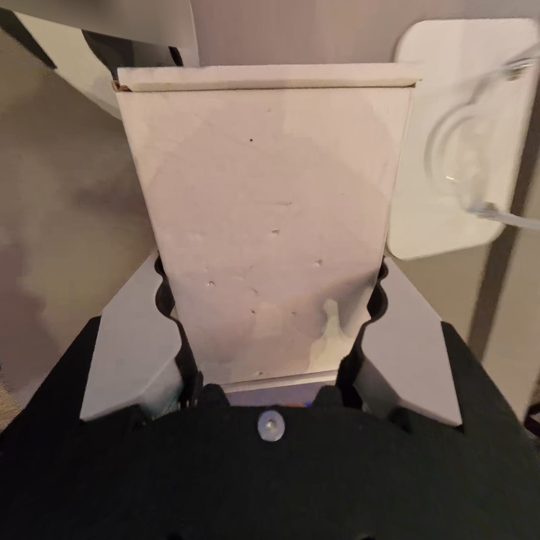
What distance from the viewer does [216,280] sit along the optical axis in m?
0.107

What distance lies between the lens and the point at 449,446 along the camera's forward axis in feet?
0.164

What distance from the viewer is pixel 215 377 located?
13.3 cm

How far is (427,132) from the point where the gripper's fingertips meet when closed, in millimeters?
225

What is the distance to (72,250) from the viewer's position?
0.670 ft

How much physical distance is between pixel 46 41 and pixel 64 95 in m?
0.072

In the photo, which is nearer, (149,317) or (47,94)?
(149,317)

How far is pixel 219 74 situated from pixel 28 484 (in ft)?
0.375

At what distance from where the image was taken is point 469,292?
12.67 inches

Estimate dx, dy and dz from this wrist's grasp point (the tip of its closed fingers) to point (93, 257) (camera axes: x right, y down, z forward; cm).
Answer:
(-16.4, 0.3, 5.7)

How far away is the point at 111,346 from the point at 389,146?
0.403 ft

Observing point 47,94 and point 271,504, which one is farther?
point 47,94

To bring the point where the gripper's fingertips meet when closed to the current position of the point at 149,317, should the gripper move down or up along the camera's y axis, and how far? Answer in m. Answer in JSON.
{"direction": "down", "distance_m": 0.032}

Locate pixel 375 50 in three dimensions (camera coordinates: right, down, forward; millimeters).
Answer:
(96, -201, 207)

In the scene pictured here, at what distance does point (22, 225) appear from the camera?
19.1 centimetres

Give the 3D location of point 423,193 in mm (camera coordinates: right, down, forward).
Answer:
(174, -87, 257)

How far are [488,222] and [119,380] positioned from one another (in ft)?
1.312

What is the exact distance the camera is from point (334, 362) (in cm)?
13.5

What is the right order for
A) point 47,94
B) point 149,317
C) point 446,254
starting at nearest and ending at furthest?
point 149,317
point 47,94
point 446,254

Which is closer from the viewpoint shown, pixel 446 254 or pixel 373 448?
pixel 373 448

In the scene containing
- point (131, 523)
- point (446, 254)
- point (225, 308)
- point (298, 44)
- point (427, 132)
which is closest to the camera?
point (131, 523)

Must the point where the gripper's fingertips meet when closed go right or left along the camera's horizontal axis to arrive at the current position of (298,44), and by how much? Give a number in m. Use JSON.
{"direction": "right", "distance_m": 0.024}

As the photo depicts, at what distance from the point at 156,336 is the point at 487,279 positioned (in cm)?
42.7

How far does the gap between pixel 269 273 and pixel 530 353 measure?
0.556m

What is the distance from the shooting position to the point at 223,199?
0.301 feet

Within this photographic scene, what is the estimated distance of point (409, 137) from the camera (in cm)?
23.5

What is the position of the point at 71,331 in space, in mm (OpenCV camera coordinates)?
(-196, 60, 223)
